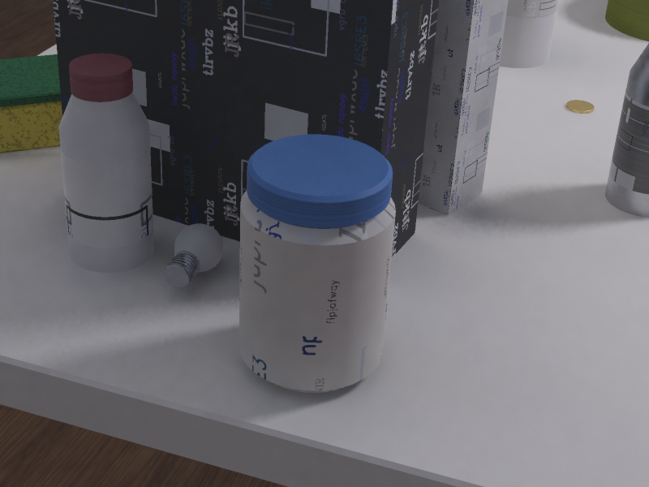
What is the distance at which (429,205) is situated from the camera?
638 mm

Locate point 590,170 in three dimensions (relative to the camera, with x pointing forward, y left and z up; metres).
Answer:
(0.691, -0.168, 0.046)

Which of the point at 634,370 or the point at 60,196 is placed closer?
the point at 634,370

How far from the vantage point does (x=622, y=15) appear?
91.2cm

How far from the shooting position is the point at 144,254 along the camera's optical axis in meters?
0.571

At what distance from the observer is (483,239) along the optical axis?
612 millimetres

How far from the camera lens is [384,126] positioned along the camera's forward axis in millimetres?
524

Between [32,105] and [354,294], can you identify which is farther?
[32,105]

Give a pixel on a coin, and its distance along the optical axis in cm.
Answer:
[580, 106], 77.3 cm

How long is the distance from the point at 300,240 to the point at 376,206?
3.5 cm

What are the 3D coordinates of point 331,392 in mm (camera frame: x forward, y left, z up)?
(489, -3, -66)

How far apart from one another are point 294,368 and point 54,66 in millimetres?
323

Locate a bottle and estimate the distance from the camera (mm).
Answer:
(106,167), 533 mm

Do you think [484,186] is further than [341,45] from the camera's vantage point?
Yes

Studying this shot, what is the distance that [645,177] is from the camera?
63.0 centimetres

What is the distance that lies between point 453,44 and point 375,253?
0.580 ft

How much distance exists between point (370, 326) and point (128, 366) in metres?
0.113

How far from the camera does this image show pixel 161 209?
0.612m

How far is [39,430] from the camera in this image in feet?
5.425
